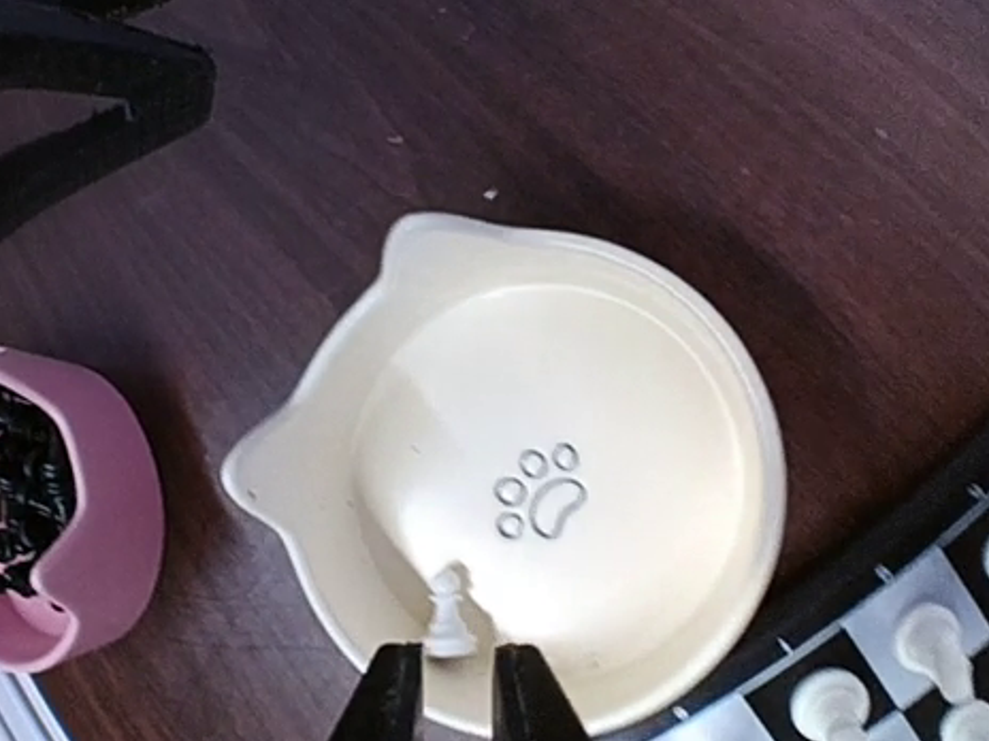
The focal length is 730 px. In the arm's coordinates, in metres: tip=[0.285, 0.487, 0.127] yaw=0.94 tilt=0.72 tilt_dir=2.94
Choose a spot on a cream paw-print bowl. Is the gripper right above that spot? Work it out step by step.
Cream paw-print bowl: pixel (531, 416)
Going straight down, the gripper lands at: (584, 573)
Gap right in the picture ~ -0.013 m
Gap up in the picture ~ 0.044 m
Picture right, in the arm's axes = (cos(yaw), sin(yaw)) = (cos(0.94), sin(0.94)) = (0.590, 0.808)
Picture up, in the arm's axes = (-sin(yaw), cos(yaw)) = (-0.808, 0.590)
Move = gap right * picture right + gap up * picture up = -0.013 * (0.590, 0.808) + 0.044 * (-0.808, 0.590) = (-0.043, 0.015) m
Target = tip + move = (0.285, 0.487) + (-0.043, 0.015) = (0.242, 0.502) m
Length of the move = sqrt((-0.043)**2 + 0.015**2) = 0.046 m
Lined up (within 0.02 m)? 0.046 >= 0.02, so no
